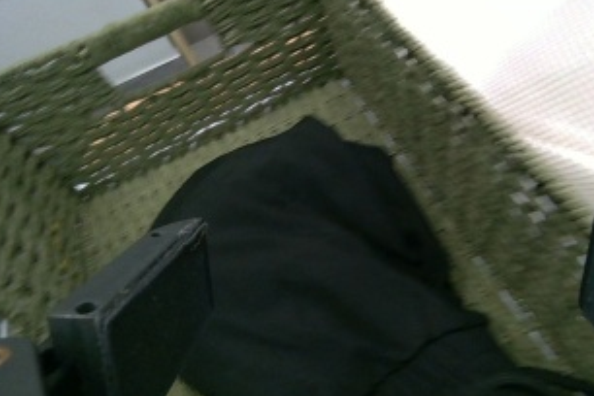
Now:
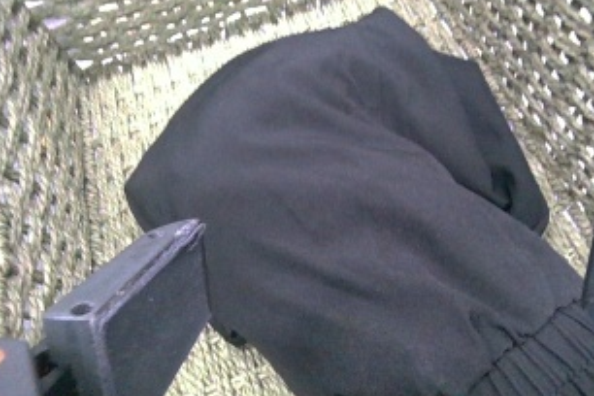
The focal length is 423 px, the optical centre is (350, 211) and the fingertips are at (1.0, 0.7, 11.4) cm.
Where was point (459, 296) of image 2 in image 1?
[351, 339]
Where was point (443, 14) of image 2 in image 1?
[368, 106]
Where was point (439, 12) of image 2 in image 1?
[364, 105]
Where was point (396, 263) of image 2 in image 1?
[307, 321]
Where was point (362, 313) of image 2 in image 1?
[281, 361]
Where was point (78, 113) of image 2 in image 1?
[78, 228]
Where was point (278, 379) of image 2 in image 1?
out of view
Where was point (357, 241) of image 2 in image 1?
[279, 309]
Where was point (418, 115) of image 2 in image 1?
[338, 199]
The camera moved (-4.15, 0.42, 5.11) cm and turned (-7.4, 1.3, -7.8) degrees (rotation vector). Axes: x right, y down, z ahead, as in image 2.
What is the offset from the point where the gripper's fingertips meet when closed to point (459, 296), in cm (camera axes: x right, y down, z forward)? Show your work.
Same point in image 1: (351, 339)
Lens distortion: small
Without the rotation = (351, 339) rotated by (7.4, -1.3, 7.8) degrees = (328, 280)
Disparity in x = 328 − 459 = -131 px
Pixels from centre = 328 − 350 = -22 px
Depth = (focal length × move right − pixels from centre × move ahead) / disparity = (423 × (-4.15) − (-22) × 5.11) / (-131) = (-1755.45 − (-112.42)) / (-131) = -1643.03 / (-131) = 12.5 cm
Right of the camera = (x − centre x) × depth / focal length = (459 − 350) × 12.5 / 423 = 3.2 cm
Down from the camera = (y − centre y) × depth / focal length = (296 − 211) × 12.5 / 423 = 2.5 cm
Offset = (right, down, depth) − fingertips = (3.2, 2.5, 12.5) − (1.0, 0.7, 11.4) = (2.2, 1.8, 1.1) cm
Is that point where the fingertips would close? no
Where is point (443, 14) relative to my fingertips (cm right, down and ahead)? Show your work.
Same point in image 1: (368, 106)
Lens distortion: small
Without the rotation = (368, 106) rotated by (7.4, -1.3, 7.8) degrees = (377, 49)
Disparity in x = 377 − 443 = -66 px
Pixels from centre = 377 − 350 = 27 px
Depth = (focal length × move right − pixels from centre × move ahead) / disparity = (423 × (-4.15) − 27 × 5.11) / (-66) = (-1755.45 − 137.97) / (-66) = -1893.42 / (-66) = 28.7 cm
Right of the camera = (x − centre x) × depth / focal length = (443 − 350) × 28.7 / 423 = 6.3 cm
Down from the camera = (y − centre y) × depth / focal length = (14 − 211) × 28.7 / 423 = -13.4 cm
Offset = (right, down, depth) − fingertips = (6.3, -13.4, 28.7) − (1.0, 0.7, 11.4) = (5.3, -14.1, 17.3) cm
Is that point where the fingertips would close? no
